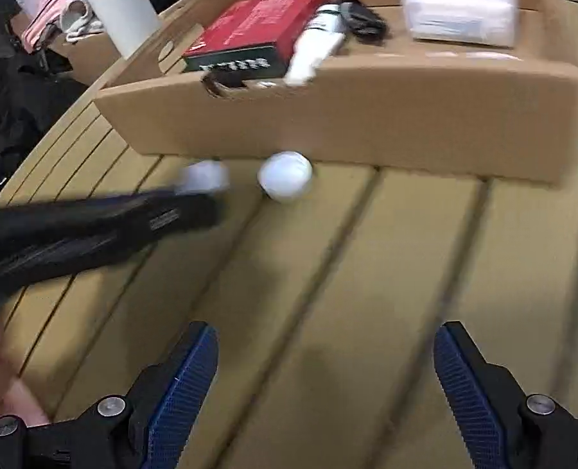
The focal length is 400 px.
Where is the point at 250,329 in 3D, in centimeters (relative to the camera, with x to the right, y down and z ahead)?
(-1.9, 4.6, 18.7)

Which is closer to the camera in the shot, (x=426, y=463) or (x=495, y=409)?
(x=495, y=409)

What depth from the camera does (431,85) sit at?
151 millimetres

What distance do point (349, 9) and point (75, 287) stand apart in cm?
30.3

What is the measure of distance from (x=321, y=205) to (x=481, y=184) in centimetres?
8.6

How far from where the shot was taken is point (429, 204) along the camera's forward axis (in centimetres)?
19.0

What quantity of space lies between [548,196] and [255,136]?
0.17 metres

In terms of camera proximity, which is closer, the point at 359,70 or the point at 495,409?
the point at 495,409

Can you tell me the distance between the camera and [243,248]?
217 millimetres

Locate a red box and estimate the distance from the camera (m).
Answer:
(262, 29), 0.289 m

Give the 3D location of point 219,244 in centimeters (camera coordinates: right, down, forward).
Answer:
(-4.0, 0.6, 22.6)

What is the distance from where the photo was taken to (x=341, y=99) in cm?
17.9

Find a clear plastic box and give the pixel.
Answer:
(461, 8)

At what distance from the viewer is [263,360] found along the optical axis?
0.575 feet

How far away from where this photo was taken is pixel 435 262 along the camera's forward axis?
173 millimetres

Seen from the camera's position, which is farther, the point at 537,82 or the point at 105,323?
the point at 105,323

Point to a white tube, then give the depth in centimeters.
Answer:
(316,44), 27.2 centimeters

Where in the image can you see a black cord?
[362,20]

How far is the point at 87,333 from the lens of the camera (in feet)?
0.74

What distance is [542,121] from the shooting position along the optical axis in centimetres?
13.9

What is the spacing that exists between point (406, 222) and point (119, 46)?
0.41 m
